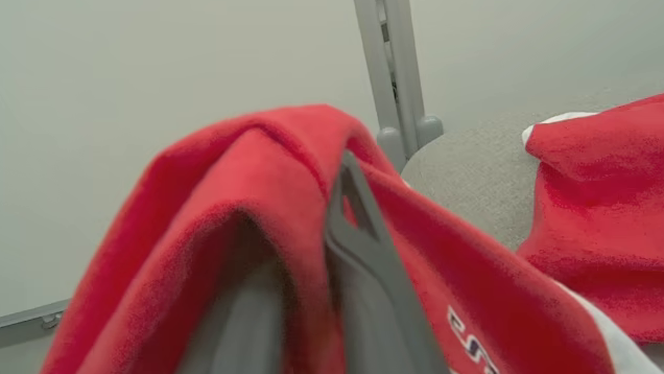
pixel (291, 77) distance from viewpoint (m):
0.746
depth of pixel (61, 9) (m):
0.643
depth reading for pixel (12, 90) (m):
0.683
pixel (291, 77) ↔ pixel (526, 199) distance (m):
0.435
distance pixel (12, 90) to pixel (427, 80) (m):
0.609
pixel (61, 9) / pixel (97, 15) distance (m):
0.048
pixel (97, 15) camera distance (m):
0.655
